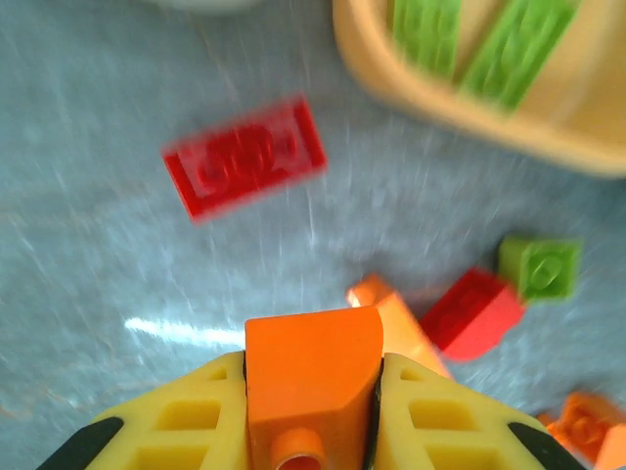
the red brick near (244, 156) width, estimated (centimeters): 3.1
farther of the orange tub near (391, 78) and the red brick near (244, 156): red brick
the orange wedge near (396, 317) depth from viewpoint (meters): 0.181
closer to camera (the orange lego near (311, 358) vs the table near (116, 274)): orange lego
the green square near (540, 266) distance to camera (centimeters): 20.2
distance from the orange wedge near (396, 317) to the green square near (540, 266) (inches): 3.4
